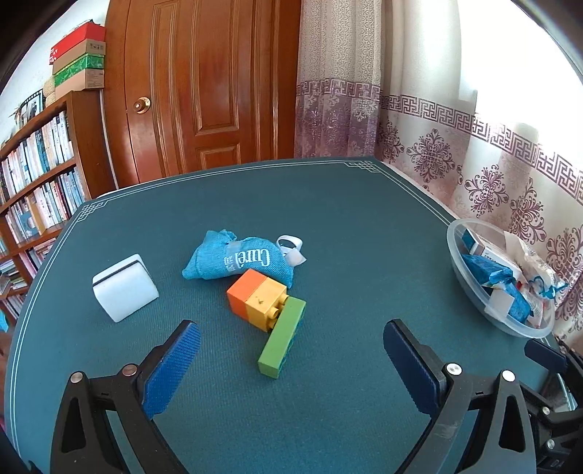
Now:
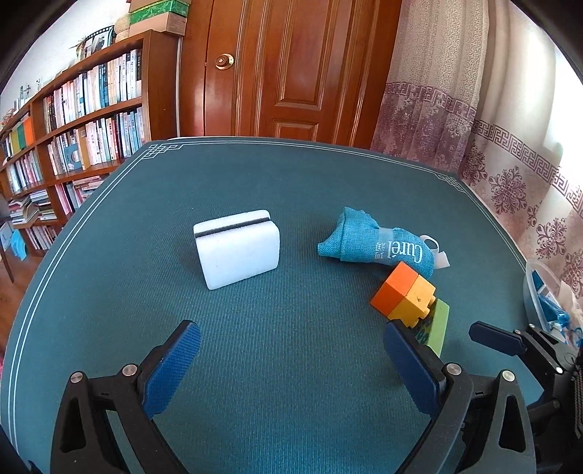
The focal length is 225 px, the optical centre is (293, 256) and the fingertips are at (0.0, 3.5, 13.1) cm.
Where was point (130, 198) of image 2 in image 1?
[70, 260]
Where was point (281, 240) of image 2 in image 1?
[167, 272]
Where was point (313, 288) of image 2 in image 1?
[185, 307]
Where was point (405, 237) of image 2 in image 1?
[251, 245]
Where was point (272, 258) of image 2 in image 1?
[150, 290]
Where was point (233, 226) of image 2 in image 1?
[114, 272]
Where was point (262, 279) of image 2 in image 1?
[150, 307]
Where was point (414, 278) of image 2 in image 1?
[260, 282]
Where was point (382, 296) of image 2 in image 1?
[234, 305]
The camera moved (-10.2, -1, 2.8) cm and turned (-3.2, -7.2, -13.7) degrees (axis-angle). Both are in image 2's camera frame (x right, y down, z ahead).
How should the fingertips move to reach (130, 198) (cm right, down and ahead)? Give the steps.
In image 1: (70, 260)
Lens distortion: too large to triangulate
Estimated depth ≈ 23.6 cm
Right of the camera ≈ -21.7 cm
Down from the camera ≈ -7.7 cm
Offset = (right, down, depth) - fingertips = (-21.7, -7.7, 23.6) - (0.0, 3.5, 13.1) = (-21.7, -11.2, 10.5) cm
Between the fingers? no
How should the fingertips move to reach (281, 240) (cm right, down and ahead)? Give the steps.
In image 1: (167, 272)
Lens distortion: too large to triangulate
Estimated depth ≈ 21.3 cm
Right of the camera = (x - centre x) * depth / focal length = (281 - 293) * 21.3 / 225 = -1.1 cm
Down from the camera = (y - centre y) * depth / focal length = (240 - 256) * 21.3 / 225 = -1.5 cm
Offset = (right, down, depth) - fingertips = (-1.1, -1.5, 21.3) - (0.0, 3.5, 13.1) = (-1.1, -5.0, 8.2) cm
Between the fingers? no
